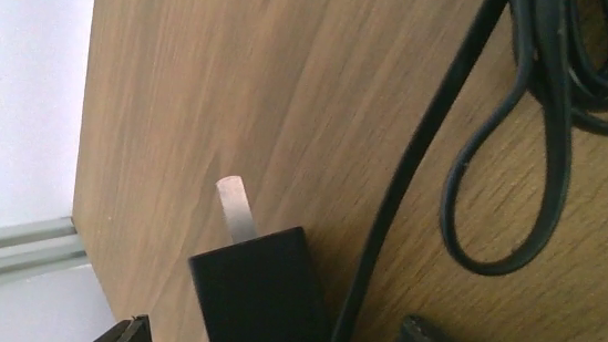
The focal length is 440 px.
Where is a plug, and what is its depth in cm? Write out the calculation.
Position in the image: (266, 322)
Edges: (207, 328), (321, 297)
Apparent size = √((321 − 207)² + (328 − 297)²) = 118 px
Actual size ≈ 2.5 cm
Distance = focal length × actual size ÷ apparent size = 440 × 2.5 ÷ 118 = 9.3 cm
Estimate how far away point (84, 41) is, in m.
0.251
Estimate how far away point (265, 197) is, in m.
0.131
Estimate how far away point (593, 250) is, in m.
0.068
